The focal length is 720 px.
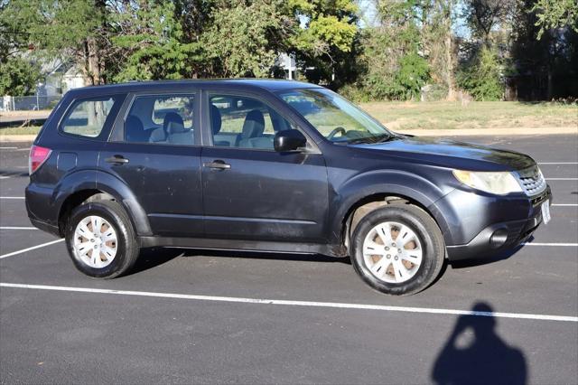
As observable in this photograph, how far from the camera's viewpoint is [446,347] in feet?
16.3

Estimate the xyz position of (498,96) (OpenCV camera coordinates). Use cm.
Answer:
(1467, -672, 5038)

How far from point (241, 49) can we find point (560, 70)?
23073 mm

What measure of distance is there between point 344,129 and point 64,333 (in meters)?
3.02

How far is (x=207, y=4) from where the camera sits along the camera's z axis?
35.9 meters

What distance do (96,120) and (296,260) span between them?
2539 mm

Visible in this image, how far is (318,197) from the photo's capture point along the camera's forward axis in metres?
6.21

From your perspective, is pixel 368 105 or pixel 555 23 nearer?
pixel 555 23

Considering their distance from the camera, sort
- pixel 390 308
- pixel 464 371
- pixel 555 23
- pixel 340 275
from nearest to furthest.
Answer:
pixel 464 371 < pixel 390 308 < pixel 340 275 < pixel 555 23

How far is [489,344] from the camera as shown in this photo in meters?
4.99

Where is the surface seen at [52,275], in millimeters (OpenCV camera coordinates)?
(-2410, 843, 7355)

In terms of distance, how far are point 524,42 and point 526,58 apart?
104 centimetres

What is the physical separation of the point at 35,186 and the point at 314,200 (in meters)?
3.01

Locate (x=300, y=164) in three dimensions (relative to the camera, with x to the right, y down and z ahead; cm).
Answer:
(10, -24, 625)

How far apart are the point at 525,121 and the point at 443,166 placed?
73.8 feet

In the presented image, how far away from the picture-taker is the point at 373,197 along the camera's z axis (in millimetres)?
6188

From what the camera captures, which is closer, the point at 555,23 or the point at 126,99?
the point at 126,99

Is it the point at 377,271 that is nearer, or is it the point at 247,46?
the point at 377,271

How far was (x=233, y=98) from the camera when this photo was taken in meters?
6.69

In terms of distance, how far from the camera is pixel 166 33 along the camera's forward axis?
32.0 m

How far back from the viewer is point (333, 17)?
174 ft

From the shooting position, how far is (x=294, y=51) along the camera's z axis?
51000mm

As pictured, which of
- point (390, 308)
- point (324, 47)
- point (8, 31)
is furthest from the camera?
point (324, 47)
